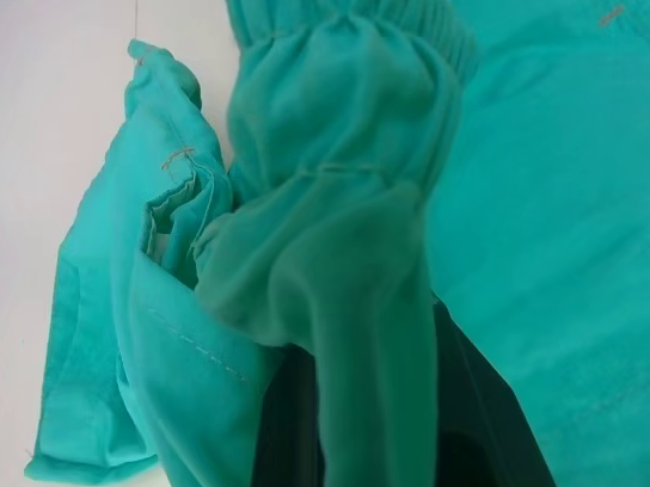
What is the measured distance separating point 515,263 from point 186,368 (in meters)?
0.13

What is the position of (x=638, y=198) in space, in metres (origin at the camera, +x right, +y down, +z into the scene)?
(0.117, -0.017, 0.174)

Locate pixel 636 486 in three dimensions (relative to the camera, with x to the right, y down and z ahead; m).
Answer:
(0.101, 0.079, 0.149)

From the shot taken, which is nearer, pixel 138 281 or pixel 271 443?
pixel 271 443

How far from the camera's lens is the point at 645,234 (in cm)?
16.9

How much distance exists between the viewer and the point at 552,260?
0.575 ft

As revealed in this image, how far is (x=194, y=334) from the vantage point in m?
0.09

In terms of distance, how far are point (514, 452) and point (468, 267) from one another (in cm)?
12.8

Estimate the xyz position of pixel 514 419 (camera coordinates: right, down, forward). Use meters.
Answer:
(0.026, 0.024, 0.064)

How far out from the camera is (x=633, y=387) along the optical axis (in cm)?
15.6

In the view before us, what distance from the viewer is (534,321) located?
170 mm

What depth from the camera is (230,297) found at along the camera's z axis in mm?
77

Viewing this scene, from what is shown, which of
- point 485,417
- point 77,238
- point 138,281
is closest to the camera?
point 485,417

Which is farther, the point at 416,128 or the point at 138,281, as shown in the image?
the point at 138,281

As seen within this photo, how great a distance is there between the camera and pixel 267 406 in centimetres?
6.7

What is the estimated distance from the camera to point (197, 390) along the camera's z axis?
89 mm

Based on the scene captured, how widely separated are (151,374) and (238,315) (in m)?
0.03

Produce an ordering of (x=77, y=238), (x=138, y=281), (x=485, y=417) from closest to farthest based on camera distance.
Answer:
(x=485, y=417)
(x=138, y=281)
(x=77, y=238)

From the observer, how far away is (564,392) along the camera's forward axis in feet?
0.53

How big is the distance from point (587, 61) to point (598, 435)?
0.15m

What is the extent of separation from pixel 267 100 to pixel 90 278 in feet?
0.65

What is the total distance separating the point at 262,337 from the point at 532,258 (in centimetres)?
13.6

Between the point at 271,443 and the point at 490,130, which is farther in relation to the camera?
the point at 490,130
